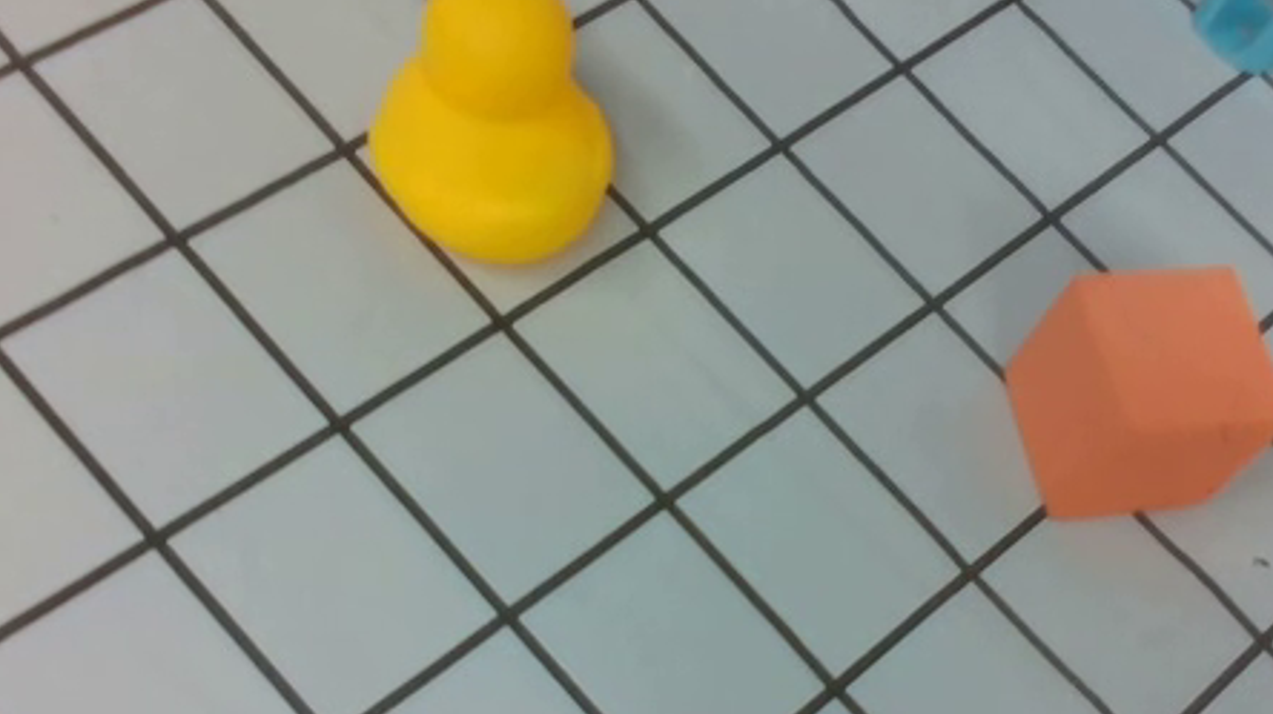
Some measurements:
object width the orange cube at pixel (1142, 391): 5.0 cm.
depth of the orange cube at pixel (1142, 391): 33.1 cm.
